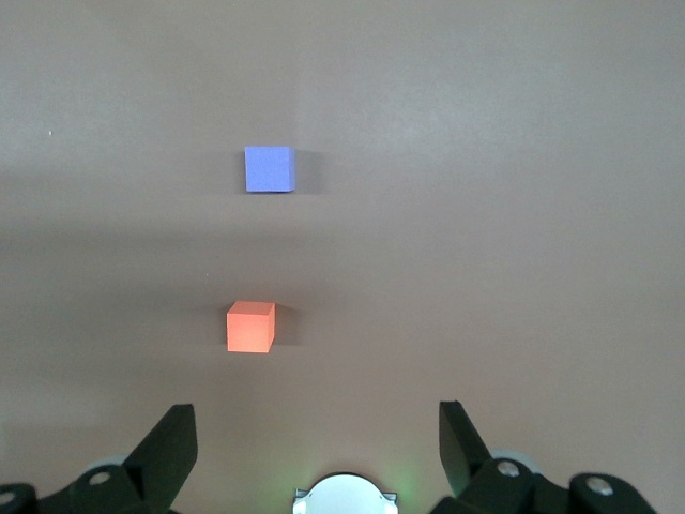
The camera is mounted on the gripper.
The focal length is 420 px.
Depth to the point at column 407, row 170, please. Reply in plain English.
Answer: Somewhere near 24.3 in.
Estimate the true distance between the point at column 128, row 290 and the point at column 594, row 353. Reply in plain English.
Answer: Best guess: 30.1 in.
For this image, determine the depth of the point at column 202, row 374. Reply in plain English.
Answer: I'd estimate 27.4 in.
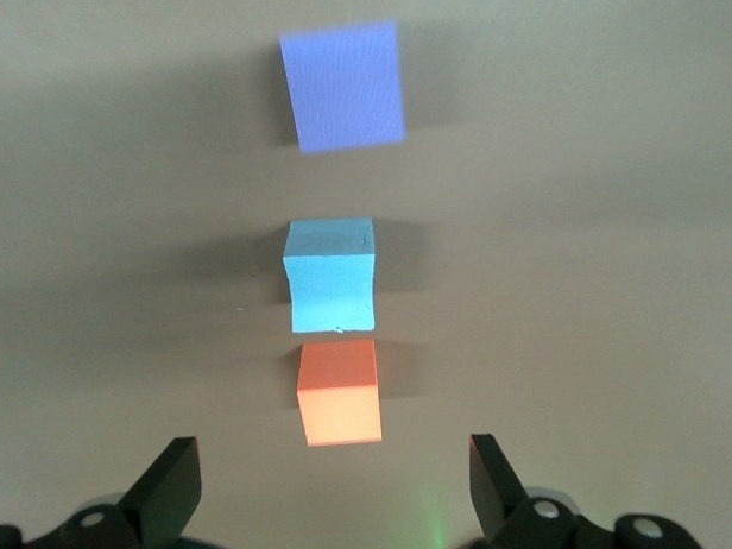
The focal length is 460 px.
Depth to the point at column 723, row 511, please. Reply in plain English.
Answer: Somewhere near 21.0 in.
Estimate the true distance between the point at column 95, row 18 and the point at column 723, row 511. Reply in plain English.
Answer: Best guess: 30.5 in.
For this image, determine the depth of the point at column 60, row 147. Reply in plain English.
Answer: I'd estimate 12.9 in.
